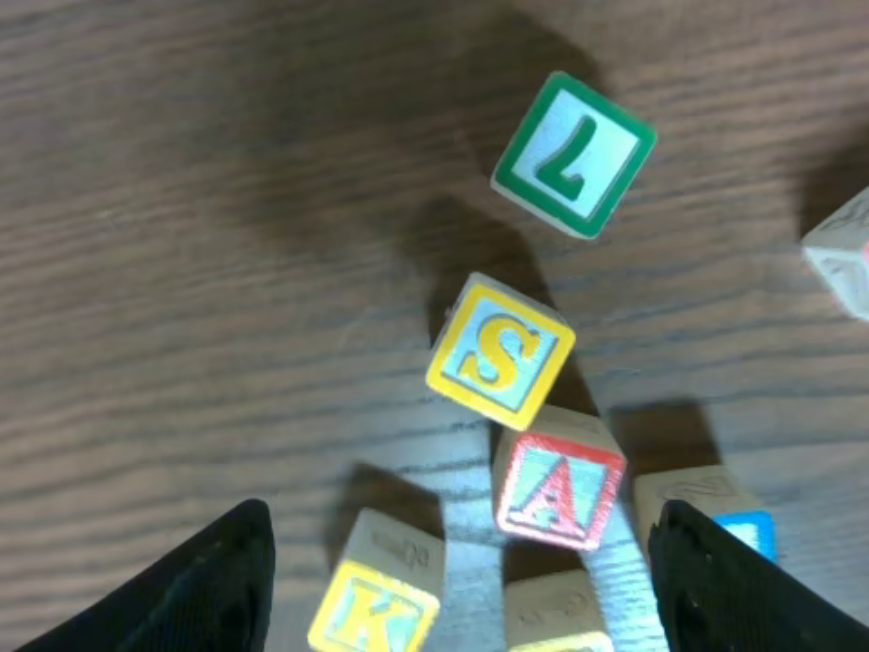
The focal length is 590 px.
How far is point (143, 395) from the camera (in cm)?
18.7
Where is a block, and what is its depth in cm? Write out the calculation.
Pixel: (580, 147)
Edge pixels: (538, 214), (608, 100)
Size in pixels = sqrt((608 - 538)^2 + (214 - 100)^2) = 134 px
Real size: about 3.1 cm
Depth = focal length * real size / size in pixels = 590 * 3.1 / 134 = 13.6 cm
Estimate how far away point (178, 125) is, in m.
0.173
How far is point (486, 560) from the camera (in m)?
0.193
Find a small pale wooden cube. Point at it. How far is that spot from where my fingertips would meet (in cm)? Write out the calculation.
Where the fingertips would meet: pixel (450, 535), depth: about 9.5 cm
Small pale wooden cube: pixel (554, 623), depth: about 17.0 cm
Forward = object depth - fingertip depth = 17.0 - 9.5 = 7.5 cm
Right of the fingertips: about 3.0 cm
Down from the fingertips: about 5.3 cm
Total distance = sqrt(forward^2 + right^2 + down^2) = sqrt(7.5^2 + 3.0^2 + 5.3^2) = 9.7 cm
